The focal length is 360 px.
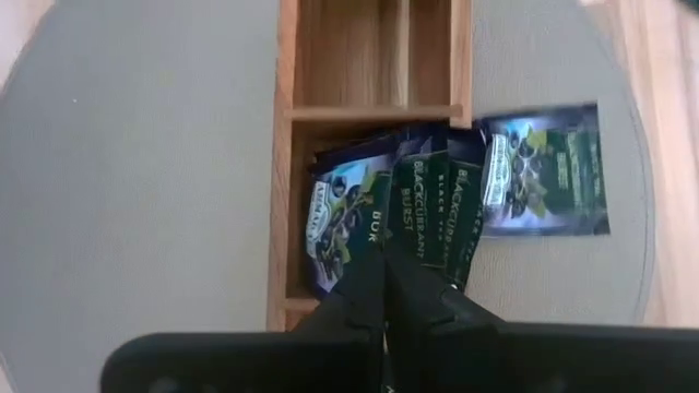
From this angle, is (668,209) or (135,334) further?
(135,334)

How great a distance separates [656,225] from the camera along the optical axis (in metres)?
0.171

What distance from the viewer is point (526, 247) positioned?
0.177 meters

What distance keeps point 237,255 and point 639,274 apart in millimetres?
203

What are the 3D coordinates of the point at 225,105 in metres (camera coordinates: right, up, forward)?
(-0.069, 0.053, 0.201)

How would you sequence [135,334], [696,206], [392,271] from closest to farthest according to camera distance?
[392,271]
[696,206]
[135,334]

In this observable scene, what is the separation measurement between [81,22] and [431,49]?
21.2 centimetres

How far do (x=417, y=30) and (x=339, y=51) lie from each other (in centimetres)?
4.2

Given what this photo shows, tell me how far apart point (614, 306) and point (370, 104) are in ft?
0.509

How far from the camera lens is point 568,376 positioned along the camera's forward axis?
3.7 cm

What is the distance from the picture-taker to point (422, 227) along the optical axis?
5.20 inches

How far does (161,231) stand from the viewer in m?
0.201

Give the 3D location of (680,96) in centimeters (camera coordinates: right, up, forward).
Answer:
(16.4, 5.0, 17.3)

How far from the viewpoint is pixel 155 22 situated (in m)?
0.209

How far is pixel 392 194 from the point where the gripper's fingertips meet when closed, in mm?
36

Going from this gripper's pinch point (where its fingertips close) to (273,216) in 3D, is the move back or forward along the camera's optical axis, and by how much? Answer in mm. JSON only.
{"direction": "forward", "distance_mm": 33}

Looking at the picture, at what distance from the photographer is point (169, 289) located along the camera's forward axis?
7.79 inches

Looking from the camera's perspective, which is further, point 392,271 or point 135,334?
point 135,334

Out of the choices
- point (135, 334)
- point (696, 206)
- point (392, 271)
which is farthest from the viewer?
point (135, 334)

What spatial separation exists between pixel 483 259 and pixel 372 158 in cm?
8.3

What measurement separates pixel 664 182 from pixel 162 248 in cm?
26.4

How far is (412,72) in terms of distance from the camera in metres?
0.178

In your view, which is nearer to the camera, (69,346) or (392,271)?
(392,271)

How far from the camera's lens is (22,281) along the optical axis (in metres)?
0.209

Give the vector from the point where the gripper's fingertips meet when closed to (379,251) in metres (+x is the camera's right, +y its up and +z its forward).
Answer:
(-0.001, 0.004, -0.010)

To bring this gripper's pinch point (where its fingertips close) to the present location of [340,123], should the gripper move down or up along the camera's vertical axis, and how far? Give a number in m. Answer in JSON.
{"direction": "up", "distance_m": 0.049}

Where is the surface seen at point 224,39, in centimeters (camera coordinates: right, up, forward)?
(-7.0, 9.2, 20.3)
